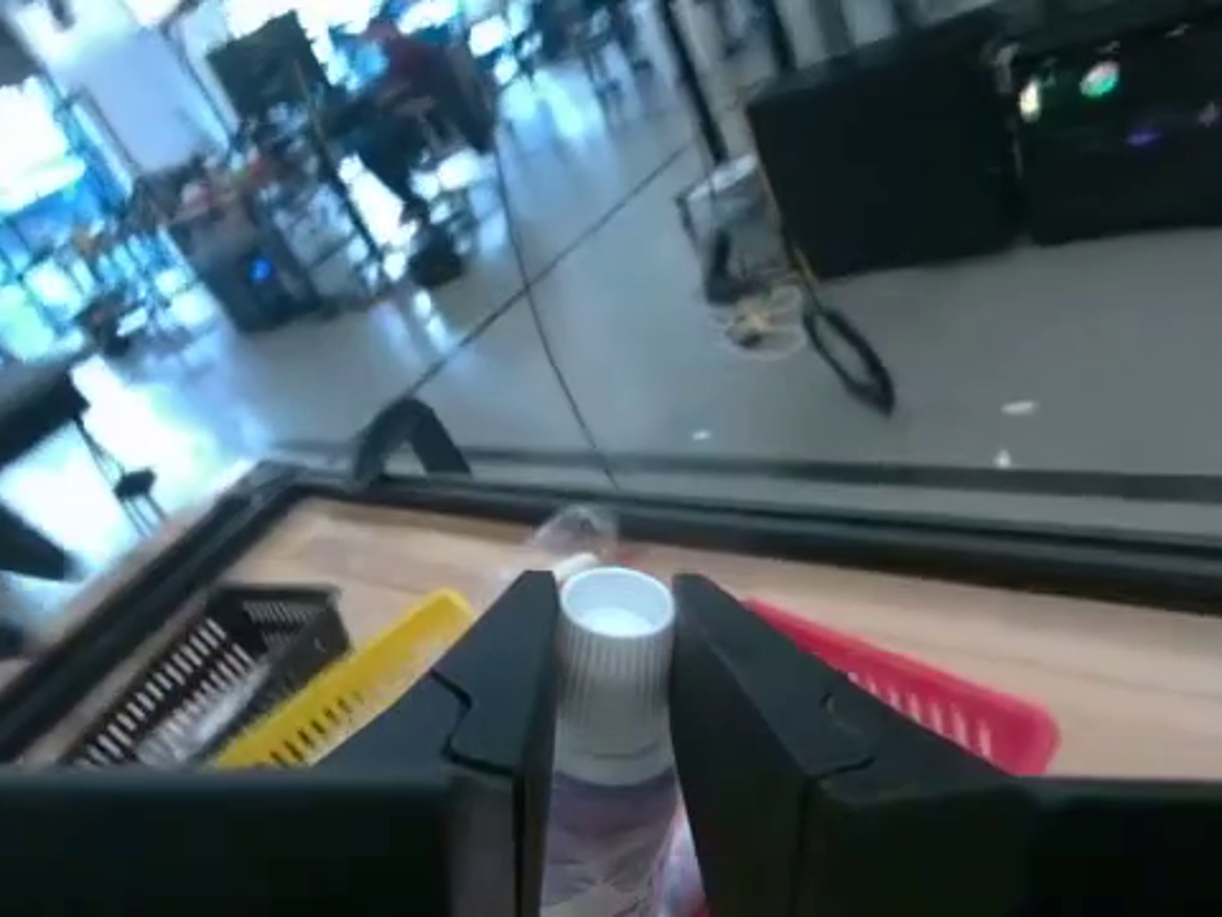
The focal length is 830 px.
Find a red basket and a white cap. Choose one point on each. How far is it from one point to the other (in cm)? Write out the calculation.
Red basket: at (978, 717), depth ≈ 23.2 cm
White cap: at (617, 615), depth ≈ 10.2 cm
Gap in the image plane ≈ 12.5 cm
Depth gap = 23.2 - 10.2 = 13.0 cm
Distance = √(gap in the image plane² + depth gap²) = √(12.5² + 13.0²) = 18.0 cm
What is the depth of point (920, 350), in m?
2.00
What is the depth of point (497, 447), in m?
2.53
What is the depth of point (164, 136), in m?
4.33
